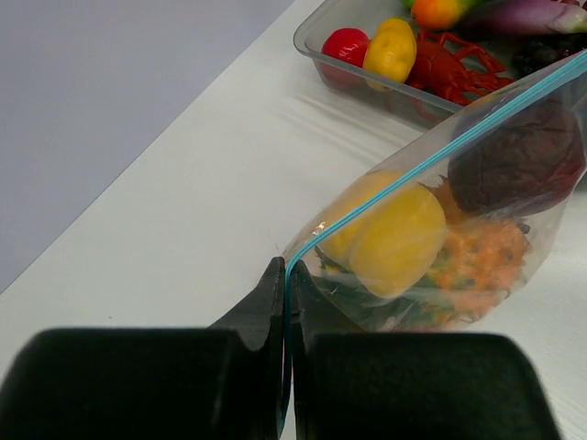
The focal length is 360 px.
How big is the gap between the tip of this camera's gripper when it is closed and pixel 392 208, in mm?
62

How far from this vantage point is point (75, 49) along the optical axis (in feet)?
1.454

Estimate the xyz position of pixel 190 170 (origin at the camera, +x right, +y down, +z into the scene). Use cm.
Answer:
(-15.7, -7.9, 53.8)

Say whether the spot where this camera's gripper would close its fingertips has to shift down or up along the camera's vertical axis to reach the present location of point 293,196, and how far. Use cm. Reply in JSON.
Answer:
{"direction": "up", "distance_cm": 5.4}

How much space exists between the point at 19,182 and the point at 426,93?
1.711 feet

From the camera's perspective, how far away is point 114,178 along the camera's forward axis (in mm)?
568

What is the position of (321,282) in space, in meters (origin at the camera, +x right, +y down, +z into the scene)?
(0.013, 0.030, 0.180)

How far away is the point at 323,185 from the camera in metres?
0.465

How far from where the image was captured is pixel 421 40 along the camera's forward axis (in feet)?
1.537

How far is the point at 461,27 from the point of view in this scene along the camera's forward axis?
0.484 meters

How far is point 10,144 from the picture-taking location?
44.1 cm

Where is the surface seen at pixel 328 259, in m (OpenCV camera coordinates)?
(0.017, 0.018, 0.179)

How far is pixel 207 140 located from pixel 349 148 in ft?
0.739

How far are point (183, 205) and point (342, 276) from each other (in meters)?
0.380

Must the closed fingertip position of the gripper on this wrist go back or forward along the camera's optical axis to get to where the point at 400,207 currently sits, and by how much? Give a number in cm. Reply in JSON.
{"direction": "forward", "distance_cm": 2.7}

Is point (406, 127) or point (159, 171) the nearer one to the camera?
point (406, 127)

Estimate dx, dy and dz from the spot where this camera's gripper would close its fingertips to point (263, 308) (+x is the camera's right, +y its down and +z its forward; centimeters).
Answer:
(-0.6, 0.3, -5.7)

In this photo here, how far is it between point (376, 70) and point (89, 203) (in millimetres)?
466

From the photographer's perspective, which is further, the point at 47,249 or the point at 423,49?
the point at 47,249

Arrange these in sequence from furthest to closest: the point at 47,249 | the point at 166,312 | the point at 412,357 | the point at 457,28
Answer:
the point at 47,249 > the point at 457,28 > the point at 166,312 > the point at 412,357

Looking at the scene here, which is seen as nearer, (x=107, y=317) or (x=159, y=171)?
(x=107, y=317)

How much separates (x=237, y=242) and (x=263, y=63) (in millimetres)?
332

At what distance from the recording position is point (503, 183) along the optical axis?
0.187 meters

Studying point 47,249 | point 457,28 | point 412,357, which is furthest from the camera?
point 47,249

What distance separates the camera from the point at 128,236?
0.510 meters

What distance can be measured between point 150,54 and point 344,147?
1.026 ft

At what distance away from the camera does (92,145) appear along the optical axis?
0.516 meters
